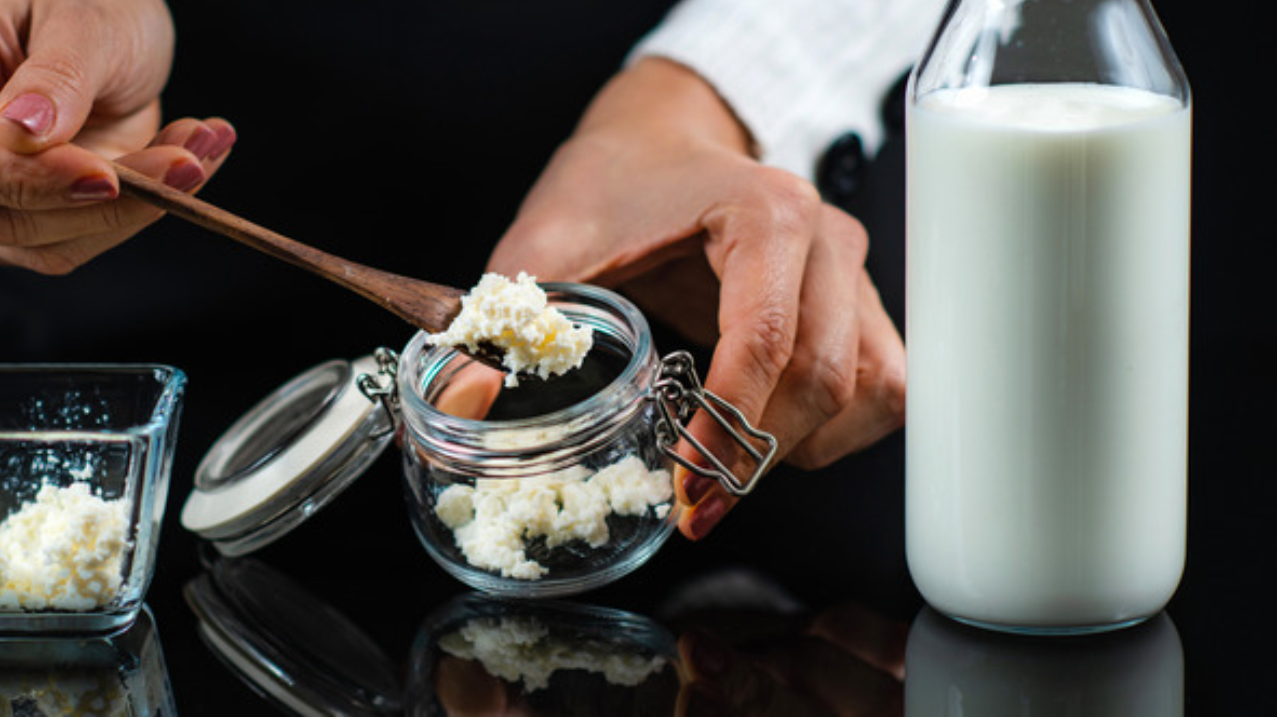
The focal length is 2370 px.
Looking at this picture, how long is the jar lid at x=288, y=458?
0.07 m end to end.
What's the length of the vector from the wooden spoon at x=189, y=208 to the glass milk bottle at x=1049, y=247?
I'd say 0.26 m.
